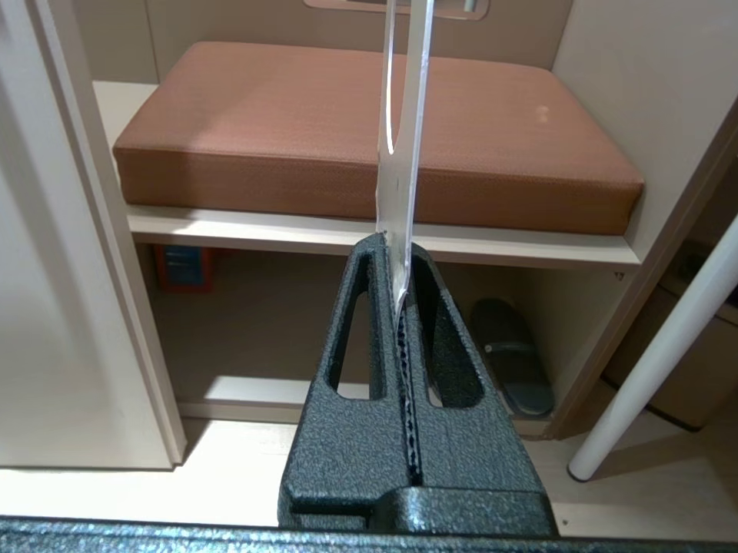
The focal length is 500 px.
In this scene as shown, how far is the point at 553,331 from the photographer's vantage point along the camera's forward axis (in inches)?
35.88

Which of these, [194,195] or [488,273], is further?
[488,273]

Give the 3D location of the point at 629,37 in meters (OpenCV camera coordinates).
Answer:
(0.372, -0.343, 0.720)

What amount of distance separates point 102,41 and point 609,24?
2.990ft

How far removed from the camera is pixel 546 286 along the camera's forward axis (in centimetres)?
95.0

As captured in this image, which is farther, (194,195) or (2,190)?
(194,195)

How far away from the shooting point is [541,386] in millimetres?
907

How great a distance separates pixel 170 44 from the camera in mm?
940

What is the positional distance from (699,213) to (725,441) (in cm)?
61.1

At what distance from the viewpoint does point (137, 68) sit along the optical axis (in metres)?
0.967

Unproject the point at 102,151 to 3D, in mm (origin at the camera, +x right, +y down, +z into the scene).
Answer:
(-271, -127, 481)

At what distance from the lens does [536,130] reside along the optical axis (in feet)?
2.404

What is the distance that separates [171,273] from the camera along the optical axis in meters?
1.001

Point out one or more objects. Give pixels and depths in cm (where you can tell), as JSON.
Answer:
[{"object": "sign", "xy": [403, 114]}, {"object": "bin", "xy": [714, 360], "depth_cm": 88.4}]

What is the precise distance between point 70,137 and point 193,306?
0.612m

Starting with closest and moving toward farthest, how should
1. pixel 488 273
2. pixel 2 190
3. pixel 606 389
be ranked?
pixel 2 190, pixel 606 389, pixel 488 273

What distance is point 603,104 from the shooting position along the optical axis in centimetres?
78.1

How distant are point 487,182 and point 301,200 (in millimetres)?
242
